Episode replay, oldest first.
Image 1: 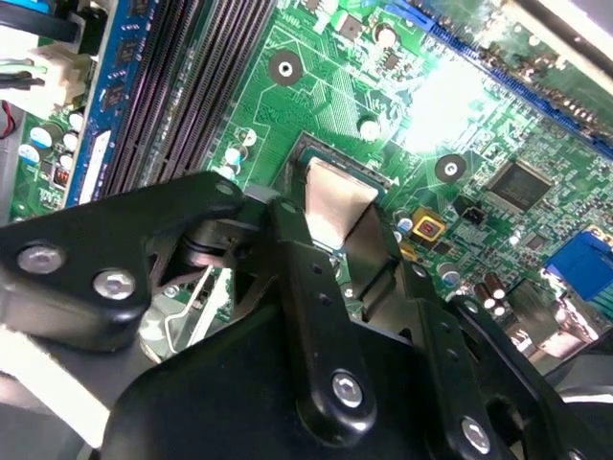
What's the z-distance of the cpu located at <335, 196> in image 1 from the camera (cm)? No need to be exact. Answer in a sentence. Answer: That's 15cm.
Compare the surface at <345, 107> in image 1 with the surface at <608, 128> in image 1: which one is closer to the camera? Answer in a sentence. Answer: The surface at <608, 128> in image 1 is closer to the camera.
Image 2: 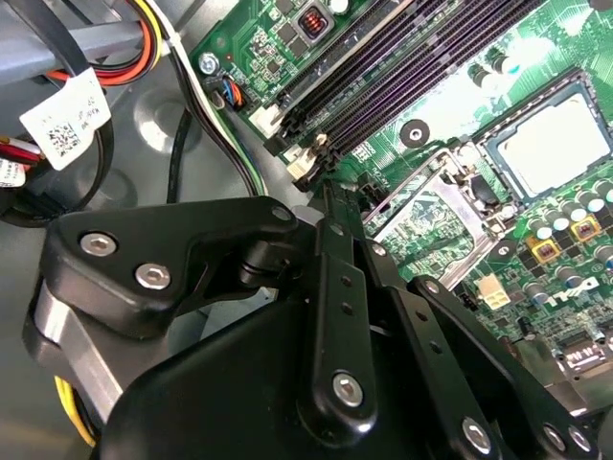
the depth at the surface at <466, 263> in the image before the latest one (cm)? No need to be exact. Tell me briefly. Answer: 18cm, roughly.
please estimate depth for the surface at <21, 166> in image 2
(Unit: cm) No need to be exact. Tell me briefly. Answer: Approximately 11cm.
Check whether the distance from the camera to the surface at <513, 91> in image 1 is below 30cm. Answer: Yep
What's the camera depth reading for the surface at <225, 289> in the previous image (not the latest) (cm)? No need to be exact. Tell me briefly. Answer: Approximately 17cm.
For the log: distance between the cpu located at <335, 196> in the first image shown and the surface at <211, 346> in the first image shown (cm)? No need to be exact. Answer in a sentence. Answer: That's roughly 9cm.
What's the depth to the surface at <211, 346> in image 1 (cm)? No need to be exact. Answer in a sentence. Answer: The surface at <211, 346> in image 1 sits about 7cm away.
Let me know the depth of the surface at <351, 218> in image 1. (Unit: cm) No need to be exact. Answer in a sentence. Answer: It's about 15cm away.
